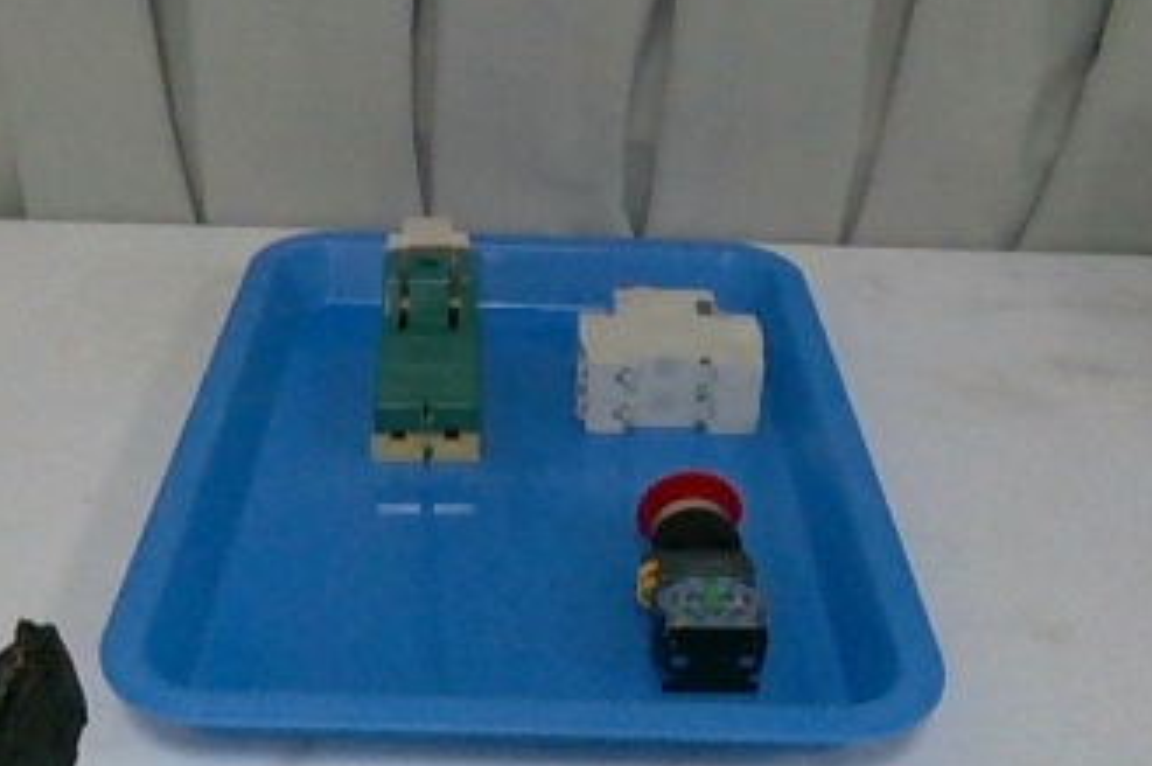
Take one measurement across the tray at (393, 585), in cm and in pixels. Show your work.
Actual size ≈ 26.0 cm
Edge pixels: (166, 479), (884, 495)
Size in the image = √((884 − 166)² + (495 − 479)²) = 718 px
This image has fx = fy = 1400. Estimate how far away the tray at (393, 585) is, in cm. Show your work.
Distance = focal length × actual size ÷ size in the image = 1400 × 26.0 ÷ 718 = 50.7 cm
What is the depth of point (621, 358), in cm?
58.2
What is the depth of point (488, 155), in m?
0.71
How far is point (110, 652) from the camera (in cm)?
43.1
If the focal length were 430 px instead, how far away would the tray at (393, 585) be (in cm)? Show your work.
Distance = focal length × actual size ÷ size in the image = 430 × 26.0 ÷ 718 = 15.6 cm
